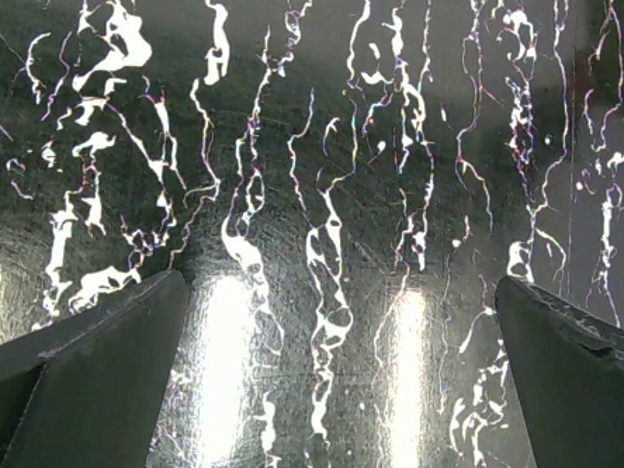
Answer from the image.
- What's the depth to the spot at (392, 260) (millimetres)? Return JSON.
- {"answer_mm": 374}
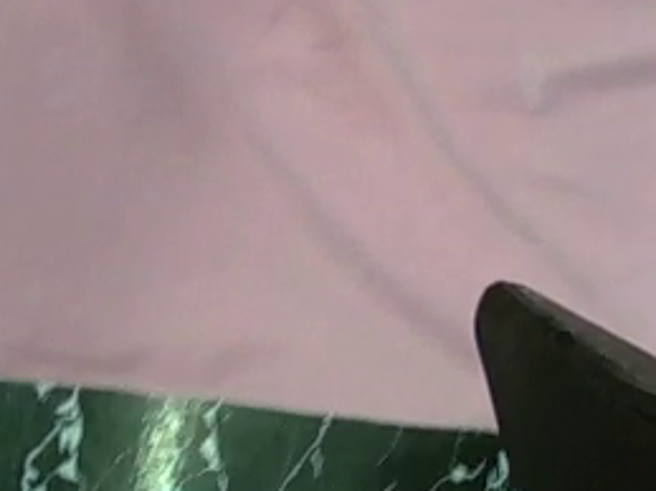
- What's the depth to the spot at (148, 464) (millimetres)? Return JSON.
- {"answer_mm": 323}
